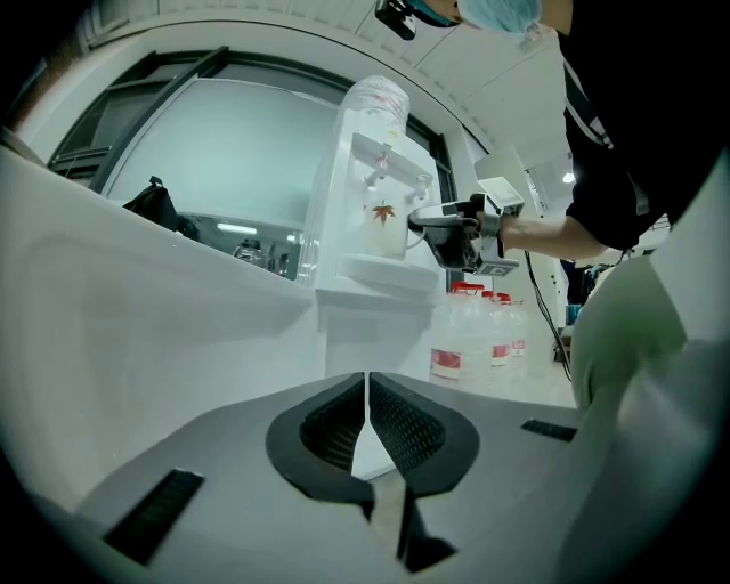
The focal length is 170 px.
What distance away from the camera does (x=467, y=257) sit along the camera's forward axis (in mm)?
255

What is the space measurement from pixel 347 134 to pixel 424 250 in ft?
1.051

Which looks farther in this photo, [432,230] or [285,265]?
[285,265]

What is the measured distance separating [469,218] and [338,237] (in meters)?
0.209

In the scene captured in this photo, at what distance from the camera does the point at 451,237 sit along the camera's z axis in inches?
10.24

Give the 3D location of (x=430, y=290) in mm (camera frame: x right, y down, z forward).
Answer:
(143, 0, 361)

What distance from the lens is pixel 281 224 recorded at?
33.20 inches

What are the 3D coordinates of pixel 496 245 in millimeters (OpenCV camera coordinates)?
(199, -67, 219)

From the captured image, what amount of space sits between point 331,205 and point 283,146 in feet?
3.616

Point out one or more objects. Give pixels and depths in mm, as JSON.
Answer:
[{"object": "cup", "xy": [388, 226], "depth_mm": 273}]

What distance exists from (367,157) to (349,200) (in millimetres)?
142

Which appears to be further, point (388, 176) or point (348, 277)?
point (388, 176)

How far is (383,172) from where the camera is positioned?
31.0cm

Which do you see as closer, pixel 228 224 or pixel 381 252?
pixel 381 252

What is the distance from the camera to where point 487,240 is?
0.221m

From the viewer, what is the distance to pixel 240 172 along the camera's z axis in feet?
2.458

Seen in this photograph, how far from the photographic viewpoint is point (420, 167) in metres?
0.398

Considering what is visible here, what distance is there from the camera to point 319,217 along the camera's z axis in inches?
10.79
